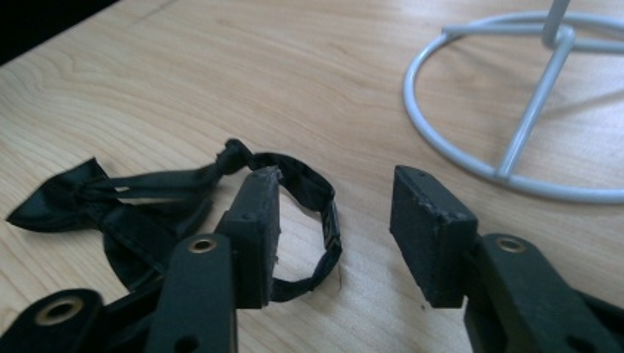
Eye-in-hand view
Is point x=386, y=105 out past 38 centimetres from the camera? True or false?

False.

